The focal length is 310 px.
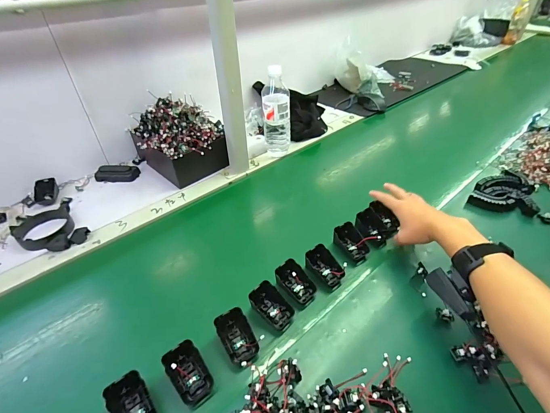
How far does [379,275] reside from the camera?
1.711ft

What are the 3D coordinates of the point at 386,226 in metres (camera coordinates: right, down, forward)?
(0.220, 0.039, 0.601)

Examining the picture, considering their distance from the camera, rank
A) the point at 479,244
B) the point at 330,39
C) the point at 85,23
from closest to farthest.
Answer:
the point at 479,244 < the point at 85,23 < the point at 330,39

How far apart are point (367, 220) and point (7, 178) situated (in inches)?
30.94

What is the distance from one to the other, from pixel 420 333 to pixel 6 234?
2.605 feet

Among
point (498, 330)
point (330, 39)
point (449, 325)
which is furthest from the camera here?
point (330, 39)

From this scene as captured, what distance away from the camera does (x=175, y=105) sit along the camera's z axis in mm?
787

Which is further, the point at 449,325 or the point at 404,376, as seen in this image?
the point at 449,325

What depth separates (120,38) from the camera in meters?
0.718

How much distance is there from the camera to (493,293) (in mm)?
346

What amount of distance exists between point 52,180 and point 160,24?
460 millimetres

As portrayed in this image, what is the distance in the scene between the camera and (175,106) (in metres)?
0.787

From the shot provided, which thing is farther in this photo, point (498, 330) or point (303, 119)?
point (303, 119)

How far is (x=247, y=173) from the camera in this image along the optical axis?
2.587 ft

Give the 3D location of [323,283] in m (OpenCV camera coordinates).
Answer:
(0.082, 0.130, 0.516)

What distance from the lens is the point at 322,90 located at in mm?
1251

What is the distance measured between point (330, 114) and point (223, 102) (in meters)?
0.483

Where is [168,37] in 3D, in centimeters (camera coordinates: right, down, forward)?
(-26.9, -42.8, 77.4)

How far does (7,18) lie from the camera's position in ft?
1.843

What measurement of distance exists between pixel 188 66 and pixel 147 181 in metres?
0.332

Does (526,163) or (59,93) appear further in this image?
(526,163)

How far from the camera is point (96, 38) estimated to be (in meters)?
0.686

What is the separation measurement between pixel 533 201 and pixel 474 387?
17.33 inches
